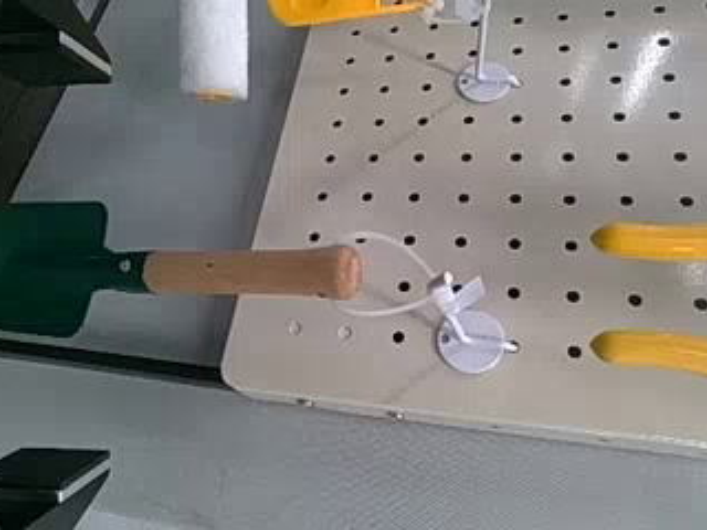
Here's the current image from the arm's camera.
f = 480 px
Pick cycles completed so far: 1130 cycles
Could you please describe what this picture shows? A green trowel hangs by a white loop from a hook on a pale pegboard, with two yellow handles at the right and a white roller near the top left.
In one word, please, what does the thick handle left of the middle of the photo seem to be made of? Wood
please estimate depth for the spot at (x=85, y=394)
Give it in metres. 0.311 meters
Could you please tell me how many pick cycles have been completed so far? So far, 1130 pick cycles have been completed.
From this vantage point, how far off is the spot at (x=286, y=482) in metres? 0.265 meters
